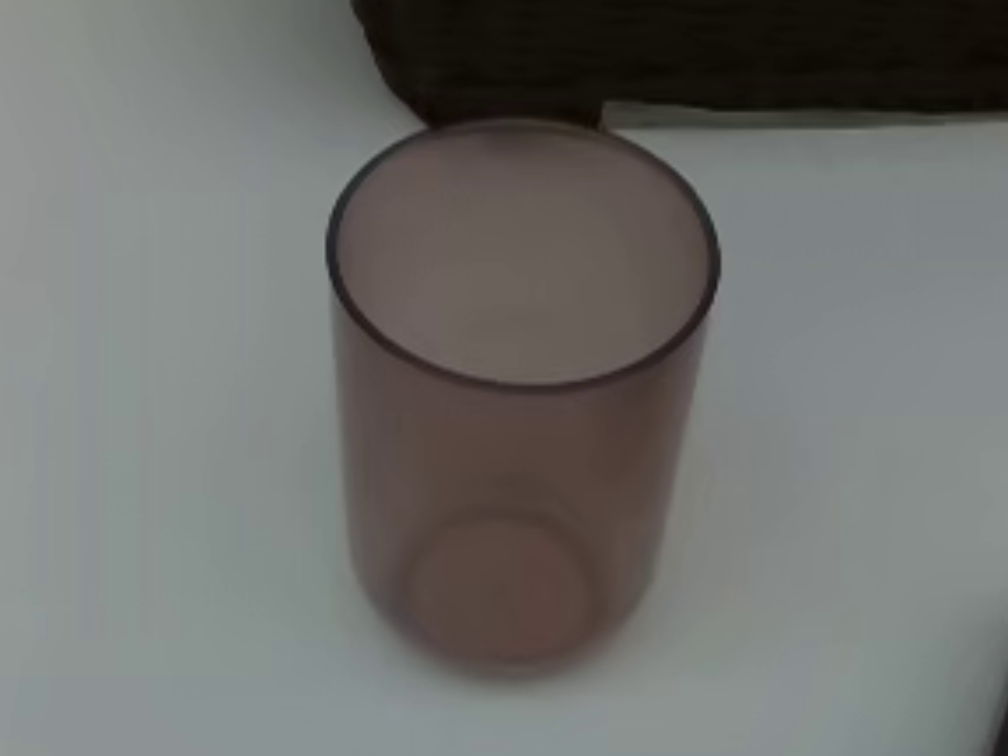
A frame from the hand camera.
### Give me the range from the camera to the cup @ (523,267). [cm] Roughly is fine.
41 centimetres

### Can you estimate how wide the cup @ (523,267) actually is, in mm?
62 millimetres

